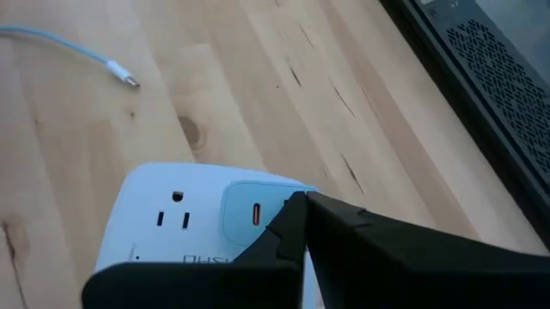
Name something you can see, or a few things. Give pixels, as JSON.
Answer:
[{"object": "white power strip", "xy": [175, 218]}]

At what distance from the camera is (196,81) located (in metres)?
0.200

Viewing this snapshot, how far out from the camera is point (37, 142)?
0.551 feet

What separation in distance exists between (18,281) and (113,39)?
0.525 feet

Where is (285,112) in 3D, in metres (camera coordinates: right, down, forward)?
(0.006, -0.032, 0.206)

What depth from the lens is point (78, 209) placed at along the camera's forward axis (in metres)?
0.161

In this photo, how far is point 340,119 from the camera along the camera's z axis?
0.213 meters

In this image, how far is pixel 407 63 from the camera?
0.799 feet

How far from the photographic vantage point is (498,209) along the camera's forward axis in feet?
0.711

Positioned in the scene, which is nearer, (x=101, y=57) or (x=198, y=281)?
(x=198, y=281)

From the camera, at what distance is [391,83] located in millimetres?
233

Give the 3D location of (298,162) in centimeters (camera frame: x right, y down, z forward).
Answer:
(1.5, 0.5, 19.6)

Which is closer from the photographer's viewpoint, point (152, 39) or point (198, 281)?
point (198, 281)

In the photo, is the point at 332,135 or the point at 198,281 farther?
the point at 332,135

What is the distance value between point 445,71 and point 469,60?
0.022m

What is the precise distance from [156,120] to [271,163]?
0.082 metres

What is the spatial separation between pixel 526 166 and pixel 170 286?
0.930 ft

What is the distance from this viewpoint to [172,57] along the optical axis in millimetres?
202
